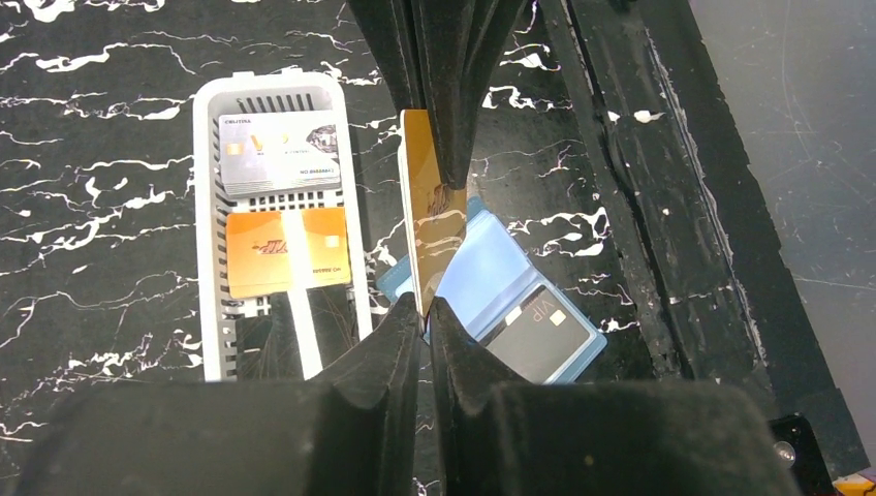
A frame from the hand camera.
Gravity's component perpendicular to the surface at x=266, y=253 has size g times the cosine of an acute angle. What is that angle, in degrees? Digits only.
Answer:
1
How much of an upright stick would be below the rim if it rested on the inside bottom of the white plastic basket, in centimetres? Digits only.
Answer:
3.6
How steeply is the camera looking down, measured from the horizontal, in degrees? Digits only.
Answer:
76
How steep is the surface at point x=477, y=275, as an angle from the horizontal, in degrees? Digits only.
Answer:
14
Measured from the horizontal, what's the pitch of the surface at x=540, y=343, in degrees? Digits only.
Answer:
4
